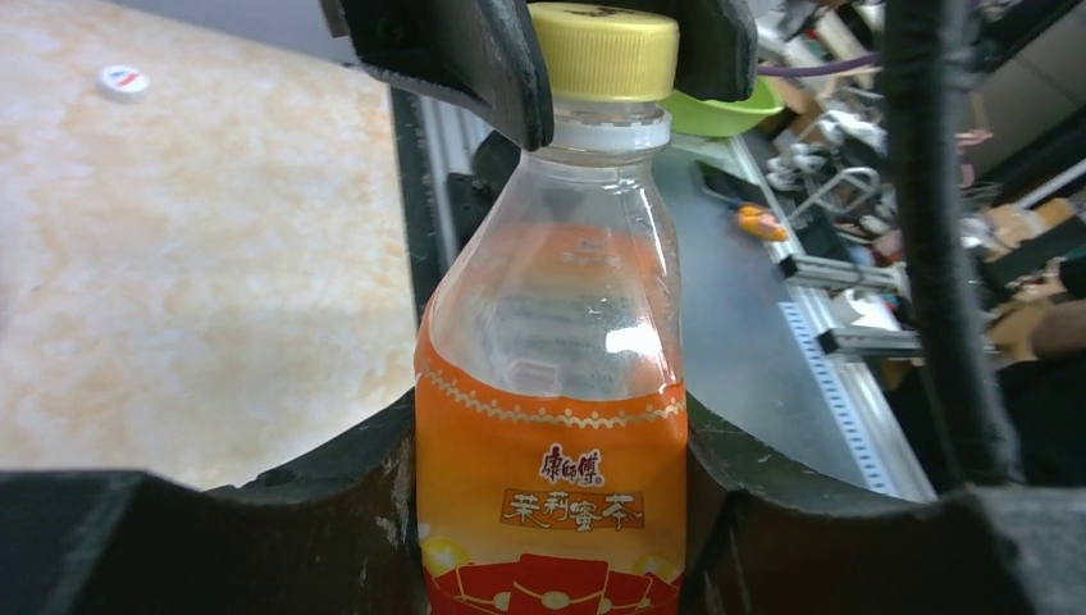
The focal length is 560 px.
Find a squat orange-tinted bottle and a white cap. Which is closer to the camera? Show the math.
Squat orange-tinted bottle: at (551, 385), depth: about 9.2 cm
White cap: at (124, 82), depth: about 45.2 cm
Compare the depths: 9.2 < 45.2
Closer: squat orange-tinted bottle
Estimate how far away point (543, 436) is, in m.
0.090
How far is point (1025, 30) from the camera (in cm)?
335.1
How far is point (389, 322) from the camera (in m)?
0.460
